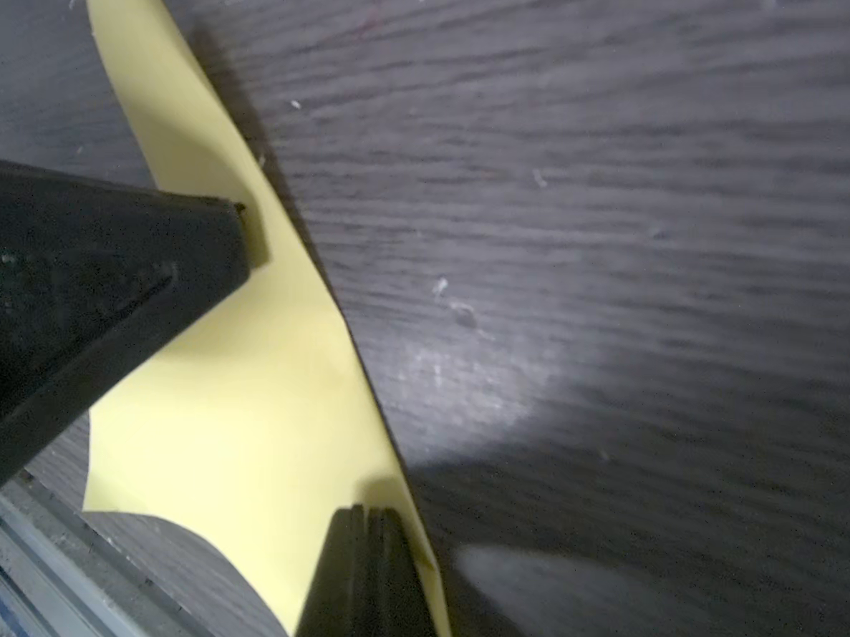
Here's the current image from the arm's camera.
**On which side, left or right, of the fingers is the pale yellow paper sheet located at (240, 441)?
(A) right
(B) left**
(B) left

**For this image, determine the depth of the pale yellow paper sheet.
(A) 8.7 inches
(B) 16.7 inches
(C) 2.4 inches
(D) 4.6 inches**
(D) 4.6 inches

